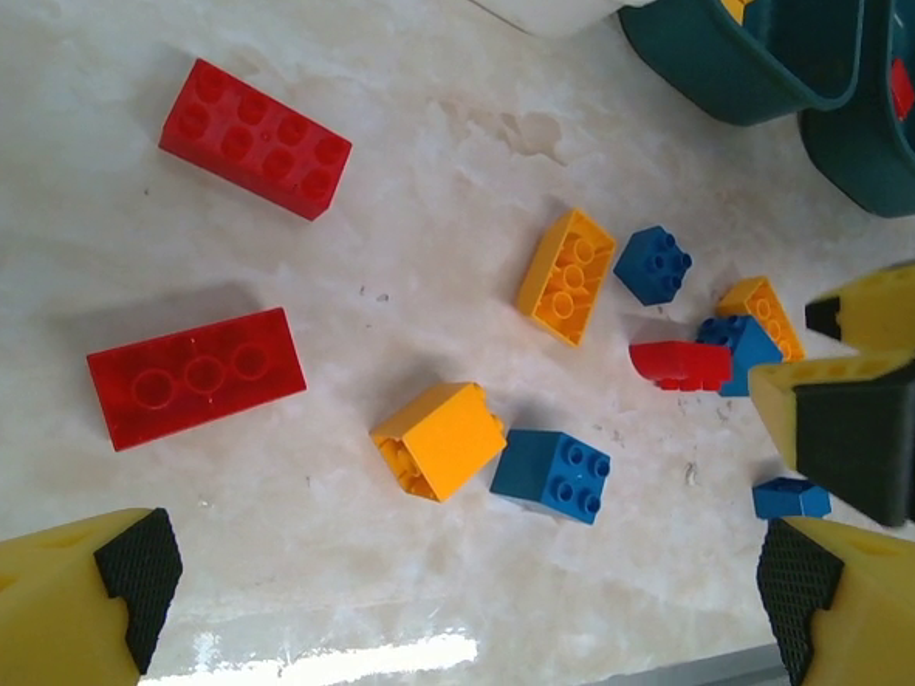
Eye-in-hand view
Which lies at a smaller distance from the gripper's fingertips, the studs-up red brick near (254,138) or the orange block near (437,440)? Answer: orange block
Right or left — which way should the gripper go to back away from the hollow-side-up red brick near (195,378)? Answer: right
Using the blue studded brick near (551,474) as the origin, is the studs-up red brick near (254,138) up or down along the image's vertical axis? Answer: up
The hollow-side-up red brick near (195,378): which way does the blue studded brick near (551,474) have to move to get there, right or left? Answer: left
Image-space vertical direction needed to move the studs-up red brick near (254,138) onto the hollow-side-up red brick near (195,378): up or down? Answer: down
